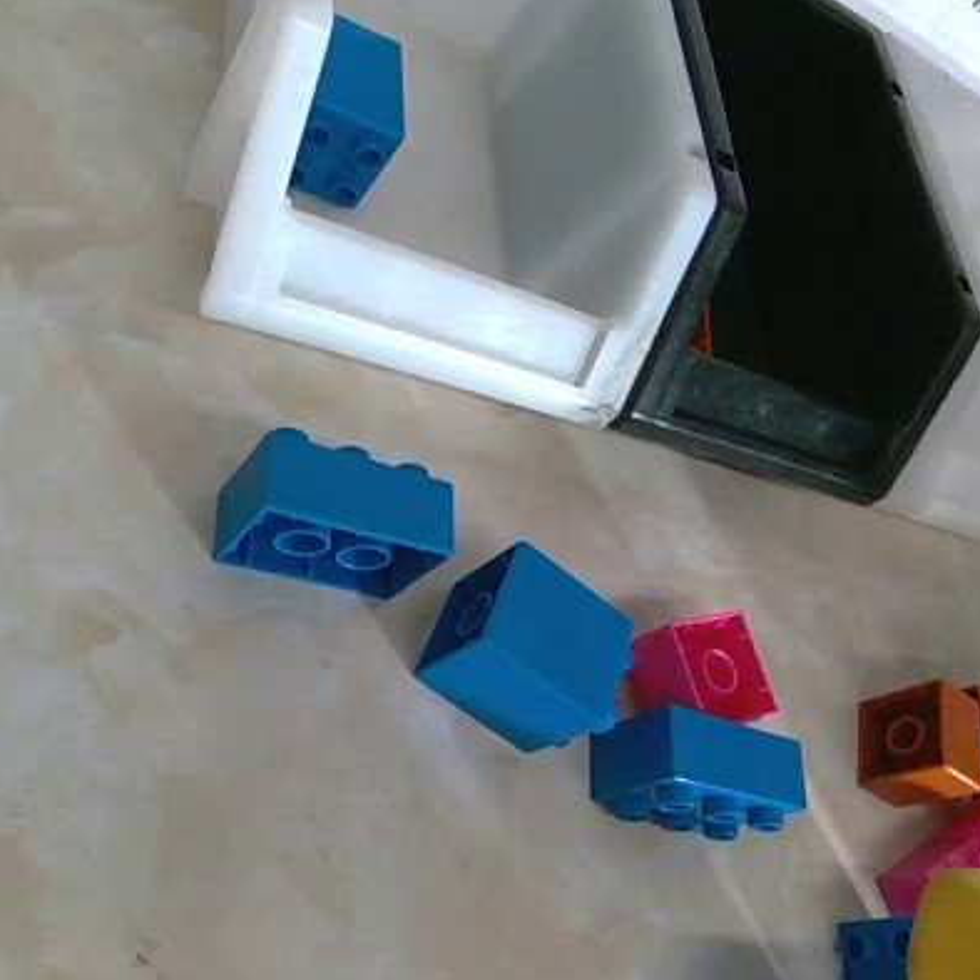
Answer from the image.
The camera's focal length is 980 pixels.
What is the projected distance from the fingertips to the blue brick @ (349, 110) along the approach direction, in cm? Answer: I'd say 22.2 centimeters.
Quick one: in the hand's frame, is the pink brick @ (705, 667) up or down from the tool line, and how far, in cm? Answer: The up/down move of the end effector in its own frame that lines it up with the pink brick @ (705, 667) is 7.4 centimeters down.
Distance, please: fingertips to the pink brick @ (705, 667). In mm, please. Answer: Something like 194 millimeters.
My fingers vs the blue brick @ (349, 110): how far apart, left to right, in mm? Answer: Roughly 21 millimeters to the left.
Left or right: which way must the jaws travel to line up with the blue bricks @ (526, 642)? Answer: I'm going with right.
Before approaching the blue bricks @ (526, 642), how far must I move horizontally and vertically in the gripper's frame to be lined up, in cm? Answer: Move the gripper 2.3 centimeters to the right and 4.6 centimeters down.
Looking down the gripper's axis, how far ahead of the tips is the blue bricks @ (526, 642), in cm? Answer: That'd be 12.8 centimeters.
